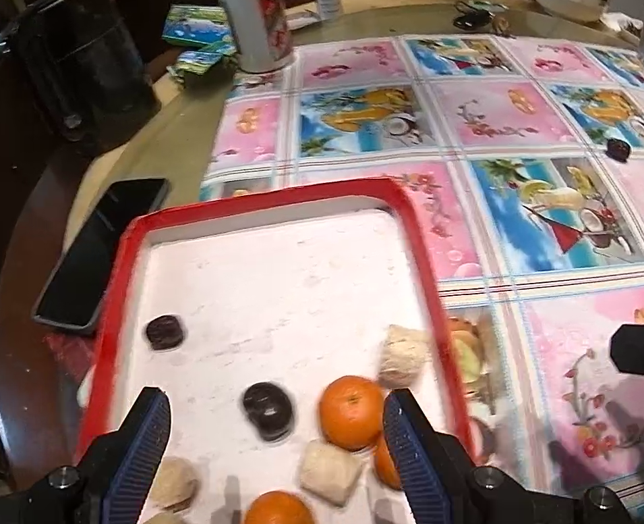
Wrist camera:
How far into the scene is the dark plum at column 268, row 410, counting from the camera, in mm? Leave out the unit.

199

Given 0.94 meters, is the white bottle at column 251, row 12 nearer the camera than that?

yes

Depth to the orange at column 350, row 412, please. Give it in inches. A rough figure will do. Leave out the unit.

7

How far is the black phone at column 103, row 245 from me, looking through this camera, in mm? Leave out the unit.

322

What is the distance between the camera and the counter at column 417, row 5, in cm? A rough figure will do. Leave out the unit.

63

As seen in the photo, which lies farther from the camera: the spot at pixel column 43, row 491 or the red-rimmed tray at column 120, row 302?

red-rimmed tray at column 120, row 302

